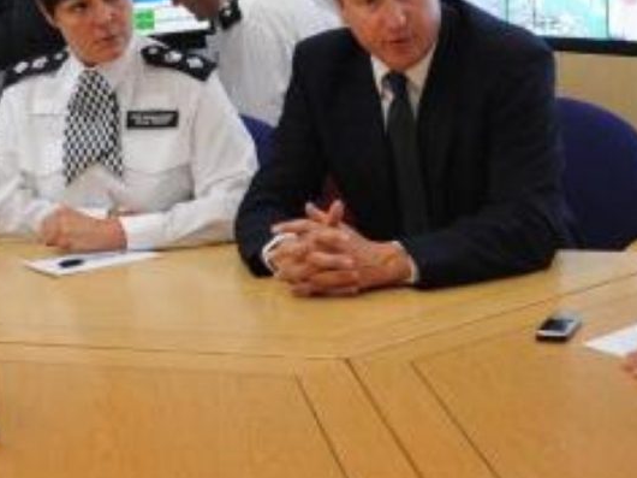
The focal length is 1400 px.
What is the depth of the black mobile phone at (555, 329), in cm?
212.4
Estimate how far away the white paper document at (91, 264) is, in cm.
274.2
